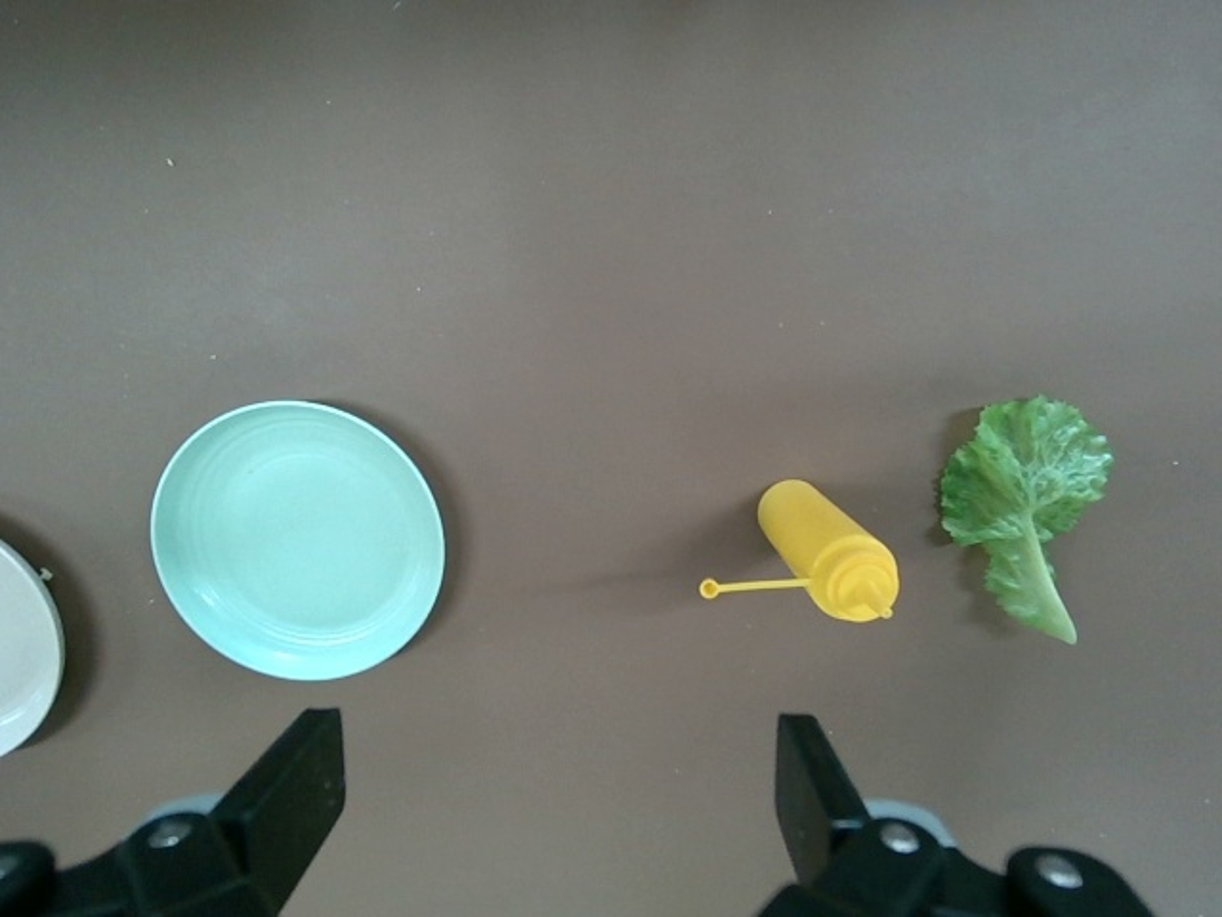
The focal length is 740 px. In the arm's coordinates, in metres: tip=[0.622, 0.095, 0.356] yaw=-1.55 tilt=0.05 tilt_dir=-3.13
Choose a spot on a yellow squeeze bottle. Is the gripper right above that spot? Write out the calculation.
Yellow squeeze bottle: pixel (842, 564)
Where the gripper would land: (595, 460)
Gap right in the picture ≈ 0.131 m
Gap up in the picture ≈ -0.032 m
Picture right, in the arm's axes = (cos(yaw), sin(yaw)) = (cos(-1.55), sin(-1.55)) = (0.021, -1.000)
Picture up, in the arm's axes = (-sin(yaw), cos(yaw)) = (1.000, 0.021)
Move = gap right · picture right + gap up · picture up = 0.131 · (0.021, -1.000) + (-0.032) · (1.000, 0.021) = (-0.029, -0.132) m
Goal = tip + move = (0.622, 0.095) + (-0.029, -0.132) = (0.593, -0.037) m
Length of the move = √((-0.029)² + (-0.132)²) = 0.135 m
Lined up (within 0.02 m)? 0.135 ≥ 0.02, so no
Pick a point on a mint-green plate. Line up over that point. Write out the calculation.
Mint-green plate: pixel (298, 543)
Where the gripper would land: (595, 460)
Gap right in the picture ≈ -0.210 m
Gap up in the picture ≈ -0.055 m
Picture right, in the arm's axes = (cos(yaw), sin(yaw)) = (cos(-1.55), sin(-1.55)) = (0.021, -1.000)
Picture up, in the arm's axes = (-sin(yaw), cos(yaw)) = (1.000, 0.021)
Move = gap right · picture right + gap up · picture up = -0.210 · (0.021, -1.000) + (-0.055) · (1.000, 0.021) = (-0.059, 0.209) m
Goal = tip + move = (0.622, 0.095) + (-0.059, 0.209) = (0.563, 0.304) m
Length of the move = √((-0.059)² + 0.209²) = 0.217 m
Lined up already (within 0.02 m)? 0.217 ≥ 0.02, so no
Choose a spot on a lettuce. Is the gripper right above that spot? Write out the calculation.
Lettuce: pixel (1020, 486)
Where the gripper would land: (595, 460)
Gap right in the picture ≈ 0.293 m
Gap up in the picture ≈ -0.018 m
Picture right, in the arm's axes = (cos(yaw), sin(yaw)) = (cos(-1.55), sin(-1.55)) = (0.021, -1.000)
Picture up, in the arm's axes = (-sin(yaw), cos(yaw)) = (1.000, 0.021)
Move = gap right · picture right + gap up · picture up = 0.293 · (0.021, -1.000) + (-0.018) · (1.000, 0.021) = (-0.012, -0.293) m
Goal = tip + move = (0.622, 0.095) + (-0.012, -0.293) = (0.610, -0.198) m
Length of the move = √((-0.012)² + (-0.293)²) = 0.293 m
Lined up (within 0.02 m)? 0.293 ≥ 0.02, so no
